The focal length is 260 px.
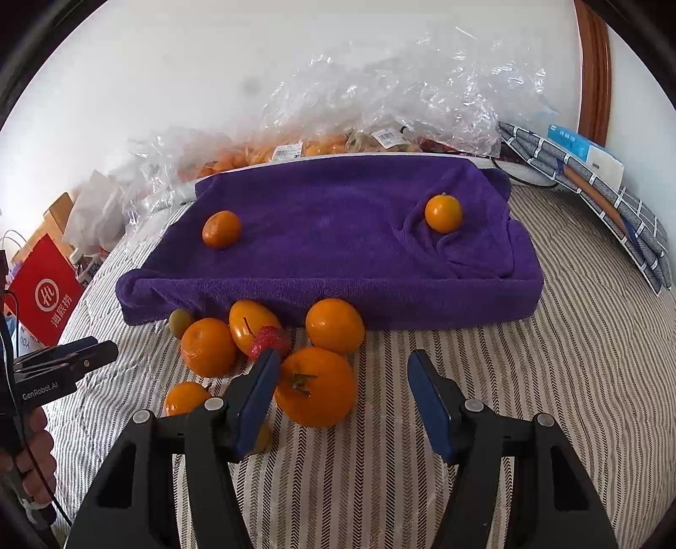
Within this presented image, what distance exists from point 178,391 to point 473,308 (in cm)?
18.2

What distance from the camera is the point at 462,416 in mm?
69

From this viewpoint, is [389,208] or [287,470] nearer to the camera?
[287,470]

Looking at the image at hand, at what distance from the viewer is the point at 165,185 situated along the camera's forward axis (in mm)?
302

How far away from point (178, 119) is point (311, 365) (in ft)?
1.858

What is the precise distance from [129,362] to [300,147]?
1.160 feet

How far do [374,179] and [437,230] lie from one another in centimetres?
11.5

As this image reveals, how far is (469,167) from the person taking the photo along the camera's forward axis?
246 millimetres

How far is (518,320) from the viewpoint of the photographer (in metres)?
0.154

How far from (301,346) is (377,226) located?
12.7 centimetres

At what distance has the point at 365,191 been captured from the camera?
0.269m

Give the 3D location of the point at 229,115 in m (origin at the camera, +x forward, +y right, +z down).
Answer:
(0.382, -0.216, -0.325)

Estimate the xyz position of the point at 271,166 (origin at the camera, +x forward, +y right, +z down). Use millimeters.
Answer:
(299, -91, -154)

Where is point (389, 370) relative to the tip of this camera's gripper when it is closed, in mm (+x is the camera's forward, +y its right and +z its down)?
(17, 26, 13)

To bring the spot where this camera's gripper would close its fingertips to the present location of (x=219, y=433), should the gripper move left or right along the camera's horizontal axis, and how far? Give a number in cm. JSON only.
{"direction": "left", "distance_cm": 3.8}

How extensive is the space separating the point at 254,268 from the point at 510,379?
210 mm

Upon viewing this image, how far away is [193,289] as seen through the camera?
0.166m

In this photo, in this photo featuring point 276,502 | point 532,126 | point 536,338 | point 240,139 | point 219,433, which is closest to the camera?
point 219,433

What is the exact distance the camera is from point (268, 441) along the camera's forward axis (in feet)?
0.403

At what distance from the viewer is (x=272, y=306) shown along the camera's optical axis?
161mm

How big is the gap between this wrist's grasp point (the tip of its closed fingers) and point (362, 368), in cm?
2.6

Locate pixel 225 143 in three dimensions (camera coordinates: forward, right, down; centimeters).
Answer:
(40.3, -22.2, -27.1)

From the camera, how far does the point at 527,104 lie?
0.612 feet

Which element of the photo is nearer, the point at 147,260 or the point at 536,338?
the point at 536,338

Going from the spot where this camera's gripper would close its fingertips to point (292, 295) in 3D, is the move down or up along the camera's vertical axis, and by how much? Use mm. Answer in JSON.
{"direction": "up", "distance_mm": 31}

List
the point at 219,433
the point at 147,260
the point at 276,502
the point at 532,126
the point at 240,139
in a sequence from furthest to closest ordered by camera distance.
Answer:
the point at 240,139 > the point at 532,126 > the point at 147,260 > the point at 276,502 > the point at 219,433
